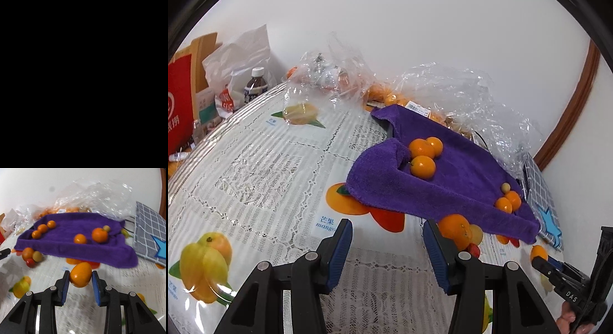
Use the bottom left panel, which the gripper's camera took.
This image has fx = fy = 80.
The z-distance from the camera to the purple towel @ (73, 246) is 18 centimeters.
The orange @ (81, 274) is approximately 3 centimeters in width.
